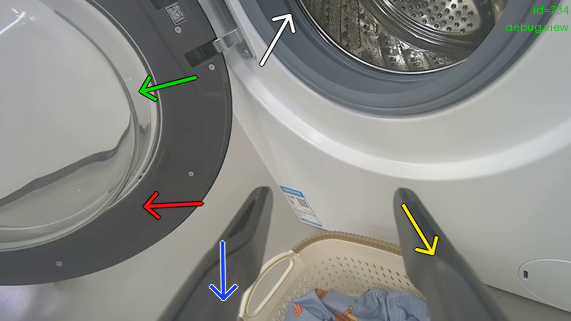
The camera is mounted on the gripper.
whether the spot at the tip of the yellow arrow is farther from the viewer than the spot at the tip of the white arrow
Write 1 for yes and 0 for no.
0
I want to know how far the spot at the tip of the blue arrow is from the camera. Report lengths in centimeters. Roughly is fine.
7 cm.
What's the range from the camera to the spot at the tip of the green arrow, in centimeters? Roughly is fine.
40 cm.
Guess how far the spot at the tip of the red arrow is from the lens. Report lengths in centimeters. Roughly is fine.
45 cm.
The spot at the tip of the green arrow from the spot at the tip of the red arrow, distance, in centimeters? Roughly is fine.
16 cm.
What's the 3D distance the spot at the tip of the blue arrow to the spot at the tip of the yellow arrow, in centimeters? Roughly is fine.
5 cm.
